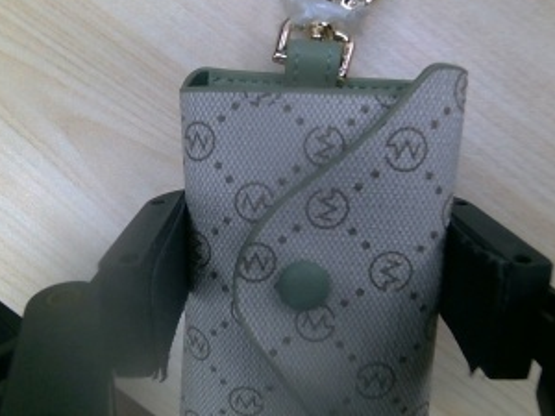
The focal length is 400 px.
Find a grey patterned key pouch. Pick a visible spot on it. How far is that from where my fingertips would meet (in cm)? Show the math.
Where the fingertips would meet: at (299, 217), depth ≈ 11.2 cm
Grey patterned key pouch: at (320, 159), depth ≈ 7.8 cm
Ahead = object depth - fingertip depth = 7.8 - 11.2 = -3.4 cm
Right of the fingertips ≈ 0.1 cm
Down from the fingertips ≈ -1.3 cm
Straight-line distance = √(ahead² + right² + down²) = √((-3.4)² + 0.1² + (-1.3)²) = 3.6 cm
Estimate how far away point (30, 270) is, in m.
0.143
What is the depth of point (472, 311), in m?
0.075
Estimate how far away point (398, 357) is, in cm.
8.2
